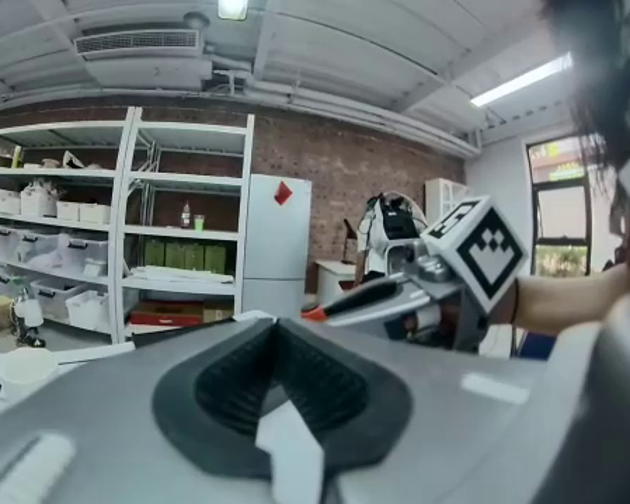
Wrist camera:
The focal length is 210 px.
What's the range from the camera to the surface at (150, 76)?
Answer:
Approx. 4.1ft.
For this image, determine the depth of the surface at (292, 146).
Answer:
Approx. 7.4ft.
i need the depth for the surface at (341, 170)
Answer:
Approx. 8.3ft.
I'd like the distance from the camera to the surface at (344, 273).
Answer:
Approx. 6.9ft.
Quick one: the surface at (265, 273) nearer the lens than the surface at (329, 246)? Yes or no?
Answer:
Yes.
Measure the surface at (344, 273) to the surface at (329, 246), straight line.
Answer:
Approx. 1.9ft.
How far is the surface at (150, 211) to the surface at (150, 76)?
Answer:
Approx. 4.7ft.
